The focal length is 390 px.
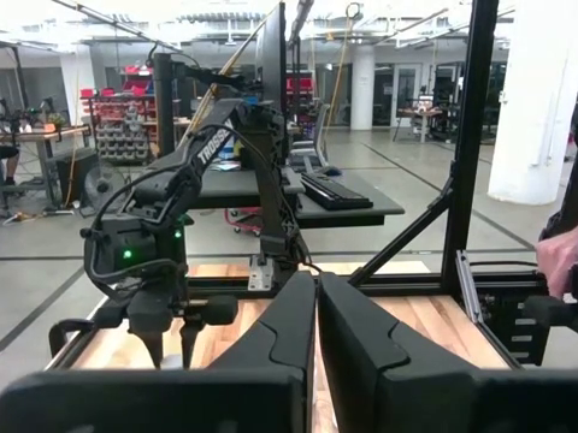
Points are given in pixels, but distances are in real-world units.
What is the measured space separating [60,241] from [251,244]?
1505mm

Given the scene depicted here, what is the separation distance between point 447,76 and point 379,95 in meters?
0.824

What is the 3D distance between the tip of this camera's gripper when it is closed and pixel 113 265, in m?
0.398

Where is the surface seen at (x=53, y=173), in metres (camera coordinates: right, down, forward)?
(-2.177, -0.395, 3.533)

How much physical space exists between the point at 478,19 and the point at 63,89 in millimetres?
5141

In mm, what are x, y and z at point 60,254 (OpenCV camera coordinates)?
(-1672, 278, 2797)

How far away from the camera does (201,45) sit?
4.554 metres

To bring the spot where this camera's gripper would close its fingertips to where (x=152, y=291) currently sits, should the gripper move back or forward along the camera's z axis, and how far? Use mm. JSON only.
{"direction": "forward", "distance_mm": 377}

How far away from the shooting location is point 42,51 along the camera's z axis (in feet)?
14.595

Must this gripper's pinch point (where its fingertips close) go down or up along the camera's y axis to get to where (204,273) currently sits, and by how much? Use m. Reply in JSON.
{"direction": "down", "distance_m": 0.115}

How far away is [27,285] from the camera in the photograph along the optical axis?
238.5cm

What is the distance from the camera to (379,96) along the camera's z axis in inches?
191.28

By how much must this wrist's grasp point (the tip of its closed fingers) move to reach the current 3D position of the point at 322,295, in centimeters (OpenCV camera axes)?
(0.0, -0.1, -1.7)

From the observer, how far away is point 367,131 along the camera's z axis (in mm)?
5382

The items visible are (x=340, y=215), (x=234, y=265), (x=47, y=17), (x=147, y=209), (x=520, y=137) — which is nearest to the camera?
(x=147, y=209)

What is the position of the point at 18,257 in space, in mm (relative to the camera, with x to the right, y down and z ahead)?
(-1951, 299, 2740)

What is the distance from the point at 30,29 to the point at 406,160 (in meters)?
4.499

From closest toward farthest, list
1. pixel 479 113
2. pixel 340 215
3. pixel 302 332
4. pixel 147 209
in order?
pixel 302 332, pixel 147 209, pixel 479 113, pixel 340 215

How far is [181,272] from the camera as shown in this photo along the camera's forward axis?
51.3 cm

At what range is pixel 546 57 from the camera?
324.8 cm

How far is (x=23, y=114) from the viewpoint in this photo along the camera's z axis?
3.542 meters

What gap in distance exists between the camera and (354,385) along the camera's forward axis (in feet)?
0.233

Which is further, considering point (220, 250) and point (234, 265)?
point (220, 250)

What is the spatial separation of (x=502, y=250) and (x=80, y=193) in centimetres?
363.8

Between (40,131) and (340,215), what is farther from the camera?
(40,131)

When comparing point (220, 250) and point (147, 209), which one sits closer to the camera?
point (147, 209)

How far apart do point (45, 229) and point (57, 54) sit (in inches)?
96.36
